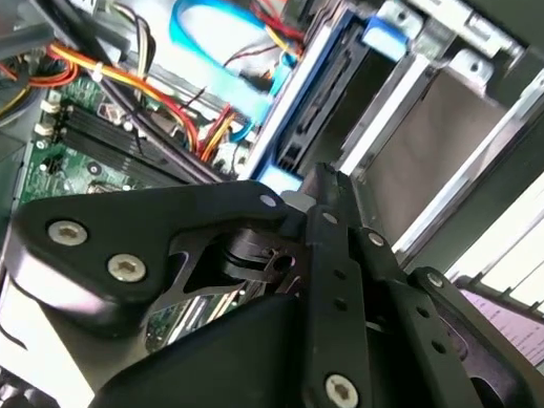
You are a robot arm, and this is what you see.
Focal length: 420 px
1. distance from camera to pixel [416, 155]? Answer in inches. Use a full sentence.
Pixel [416, 155] lies at roughly 10.7in from the camera.
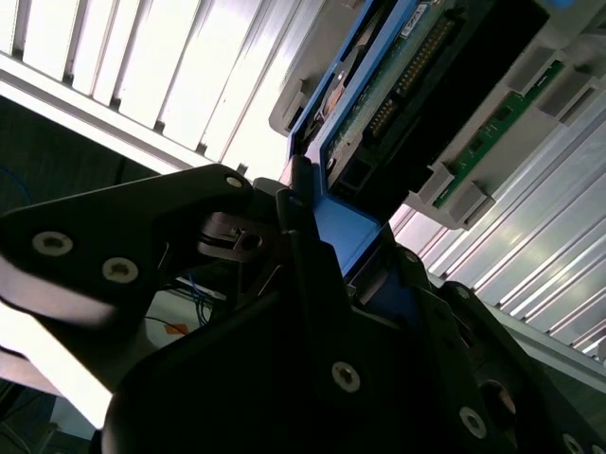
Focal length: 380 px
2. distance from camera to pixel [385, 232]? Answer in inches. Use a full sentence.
Pixel [385, 232] lies at roughly 5.4in from the camera.
